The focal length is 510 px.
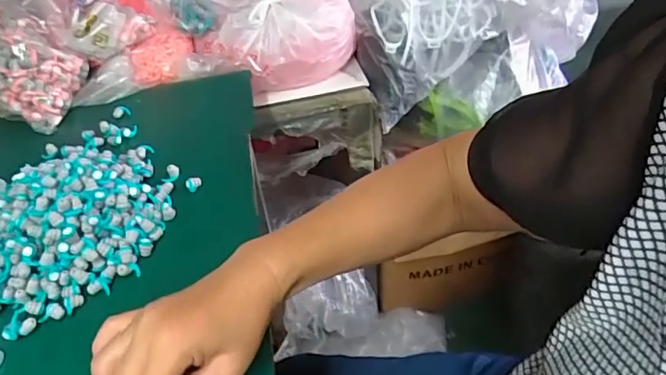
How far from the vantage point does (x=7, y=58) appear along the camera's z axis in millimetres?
584

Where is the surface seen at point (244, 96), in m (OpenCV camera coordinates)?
(-0.133, -0.136, 0.740)

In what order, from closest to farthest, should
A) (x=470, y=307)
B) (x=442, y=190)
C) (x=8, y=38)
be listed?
(x=442, y=190) < (x=8, y=38) < (x=470, y=307)

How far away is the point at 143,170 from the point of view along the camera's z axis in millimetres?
520

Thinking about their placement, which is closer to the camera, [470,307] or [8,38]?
[8,38]

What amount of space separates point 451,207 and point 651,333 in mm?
162

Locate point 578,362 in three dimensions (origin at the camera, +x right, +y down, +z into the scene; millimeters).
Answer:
(139, 100, 309)

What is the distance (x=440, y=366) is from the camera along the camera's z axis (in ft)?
1.77

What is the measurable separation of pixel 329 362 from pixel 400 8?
0.56m

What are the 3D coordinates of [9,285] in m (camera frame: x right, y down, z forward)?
(-0.274, 0.082, 0.407)

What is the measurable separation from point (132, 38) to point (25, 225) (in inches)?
14.31

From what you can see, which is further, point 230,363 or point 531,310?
point 531,310

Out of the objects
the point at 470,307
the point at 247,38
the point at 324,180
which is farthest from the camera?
the point at 470,307

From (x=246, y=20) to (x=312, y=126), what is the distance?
7.43 inches

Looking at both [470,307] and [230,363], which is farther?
[470,307]

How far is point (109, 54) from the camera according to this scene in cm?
66.9

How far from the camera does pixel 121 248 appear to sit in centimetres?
43.0

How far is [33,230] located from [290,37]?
44.0cm

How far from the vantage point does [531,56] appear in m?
0.94

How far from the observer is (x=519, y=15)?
871mm

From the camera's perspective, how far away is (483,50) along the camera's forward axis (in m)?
0.90

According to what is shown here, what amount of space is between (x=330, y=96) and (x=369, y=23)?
16.9cm

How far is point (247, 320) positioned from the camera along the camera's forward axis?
315 millimetres
